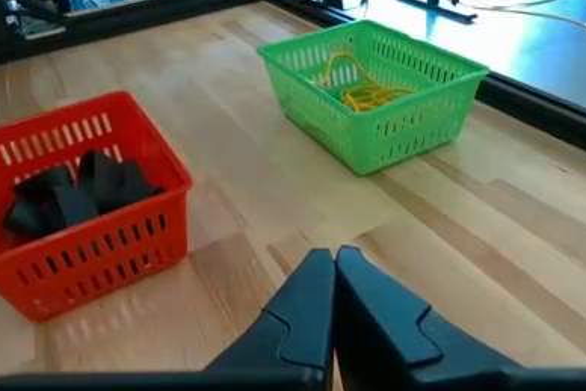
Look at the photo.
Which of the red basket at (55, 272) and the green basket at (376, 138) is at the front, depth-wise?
red basket
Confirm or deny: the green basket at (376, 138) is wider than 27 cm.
no
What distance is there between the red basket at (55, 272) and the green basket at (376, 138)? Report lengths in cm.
20.1
